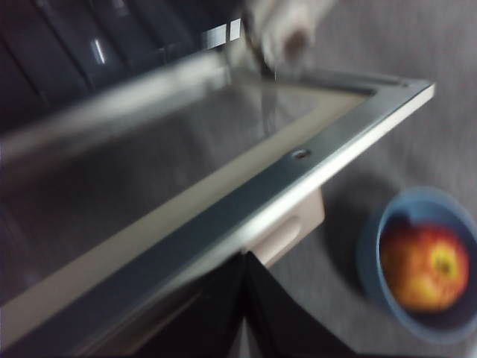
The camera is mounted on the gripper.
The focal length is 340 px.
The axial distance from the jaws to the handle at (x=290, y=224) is 4 cm.
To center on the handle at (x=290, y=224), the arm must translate right.
